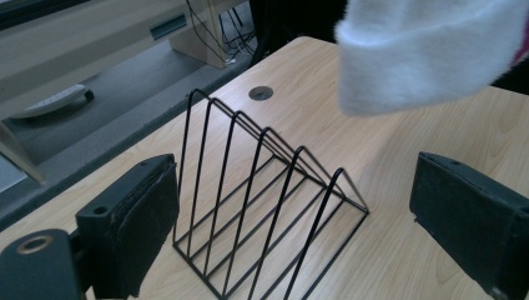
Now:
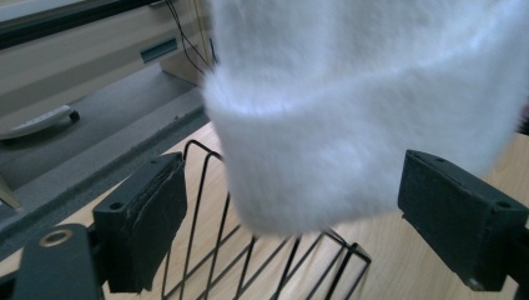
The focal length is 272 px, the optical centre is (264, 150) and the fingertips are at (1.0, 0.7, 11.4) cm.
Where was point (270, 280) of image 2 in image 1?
[262, 239]
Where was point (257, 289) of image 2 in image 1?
[252, 244]
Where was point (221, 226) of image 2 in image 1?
[219, 190]
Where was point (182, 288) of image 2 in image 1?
[190, 236]
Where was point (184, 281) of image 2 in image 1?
[191, 231]
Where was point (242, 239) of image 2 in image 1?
[238, 202]
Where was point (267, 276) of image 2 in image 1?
[260, 236]
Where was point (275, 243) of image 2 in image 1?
[267, 207]
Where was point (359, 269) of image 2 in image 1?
[357, 221]
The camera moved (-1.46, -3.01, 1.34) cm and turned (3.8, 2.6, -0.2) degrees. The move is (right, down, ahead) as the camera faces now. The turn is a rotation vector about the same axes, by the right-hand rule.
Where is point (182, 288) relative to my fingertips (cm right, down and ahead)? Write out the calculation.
Same point in image 1: (190, 236)
Lens distortion: small
With the camera's turn undone = (190, 236) rotated by (-3.8, -2.6, 0.2) degrees = (174, 257)
Disparity in y = 257 - 288 = -31 px
Pixels from centre = 257 - 150 = 107 px
Depth = (focal length * move down - pixels from centre * move ahead) / disparity = (272 * (-3.01) - 107 * 1.34) / (-31) = (-818.72 - 143.38) / (-31) = -962.1 / (-31) = 31.0 cm
Right of the camera = (x - centre x) * depth / focal length = (182 - 264) * 31.0 / 272 = -9.3 cm
Down from the camera = (y - centre y) * depth / focal length = (288 - 150) * 31.0 / 272 = 15.7 cm
From the fingertips = (right, down, depth) - fingertips = (-9.3, 15.7, 31.0) - (1.0, 0.7, 11.4) = (-10.3, 15.0, 19.6) cm
Is that point where the fingertips would close? no
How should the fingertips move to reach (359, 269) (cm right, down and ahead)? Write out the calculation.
Same point in image 1: (357, 221)
Lens distortion: small
With the camera's turn undone = (357, 221) rotated by (-3.8, -2.6, 0.2) degrees = (345, 240)
Disparity in y = 240 - 269 = -29 px
Pixels from centre = 240 - 150 = 90 px
Depth = (focal length * move down - pixels from centre * move ahead) / disparity = (272 * (-3.01) - 90 * 1.34) / (-29) = (-818.72 - 120.6) / (-29) = -939.32 / (-29) = 32.4 cm
Right of the camera ≈ 11.4 cm
Down from the camera ≈ 14.3 cm
From the fingertips = (right, down, depth) - fingertips = (11.4, 14.3, 32.4) - (1.0, 0.7, 11.4) = (10.4, 13.6, 21.0) cm
Is that point where the fingertips would close? no
